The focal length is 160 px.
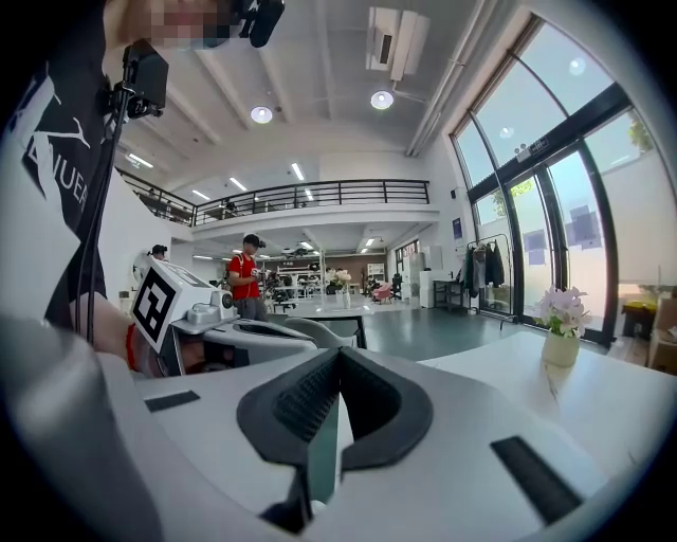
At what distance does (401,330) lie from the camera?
265.8cm

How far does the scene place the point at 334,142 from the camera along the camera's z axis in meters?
4.370

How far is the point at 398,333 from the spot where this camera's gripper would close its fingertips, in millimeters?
2824

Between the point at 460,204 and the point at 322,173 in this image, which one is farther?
the point at 322,173

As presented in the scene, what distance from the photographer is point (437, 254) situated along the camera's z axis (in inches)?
160.35

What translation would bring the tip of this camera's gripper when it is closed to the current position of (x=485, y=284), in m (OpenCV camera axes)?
(2.619, 0.217, 2.212)

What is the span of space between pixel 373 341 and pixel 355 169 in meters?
4.704

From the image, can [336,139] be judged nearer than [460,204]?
No

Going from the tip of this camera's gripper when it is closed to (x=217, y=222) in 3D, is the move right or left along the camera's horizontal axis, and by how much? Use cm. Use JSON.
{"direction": "left", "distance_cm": 379.7}

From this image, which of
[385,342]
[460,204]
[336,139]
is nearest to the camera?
[385,342]

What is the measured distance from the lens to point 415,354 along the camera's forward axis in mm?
1821

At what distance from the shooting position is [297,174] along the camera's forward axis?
17.446 ft

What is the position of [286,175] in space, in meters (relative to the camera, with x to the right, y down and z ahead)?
(-2.100, -3.577, 5.362)

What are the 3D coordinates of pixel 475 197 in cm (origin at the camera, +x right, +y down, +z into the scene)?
(299.7, -161.1, 276.4)

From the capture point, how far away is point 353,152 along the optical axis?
177.48 inches

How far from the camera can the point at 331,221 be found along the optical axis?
13.330ft

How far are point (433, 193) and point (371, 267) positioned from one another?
3361 mm

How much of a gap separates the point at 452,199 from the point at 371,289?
4.000 m

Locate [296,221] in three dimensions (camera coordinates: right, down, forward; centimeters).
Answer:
(-119.2, -127.0, 406.6)

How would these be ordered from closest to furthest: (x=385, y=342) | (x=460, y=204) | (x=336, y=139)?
(x=385, y=342) → (x=460, y=204) → (x=336, y=139)

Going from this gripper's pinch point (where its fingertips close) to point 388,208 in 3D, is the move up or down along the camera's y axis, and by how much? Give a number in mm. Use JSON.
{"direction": "up", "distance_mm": 1699}

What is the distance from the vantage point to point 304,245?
5.809 m

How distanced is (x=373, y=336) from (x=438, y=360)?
2390mm

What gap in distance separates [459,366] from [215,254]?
7586mm

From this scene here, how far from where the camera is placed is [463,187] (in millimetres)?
2973

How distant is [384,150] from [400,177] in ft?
3.764

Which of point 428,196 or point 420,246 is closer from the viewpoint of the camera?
point 428,196
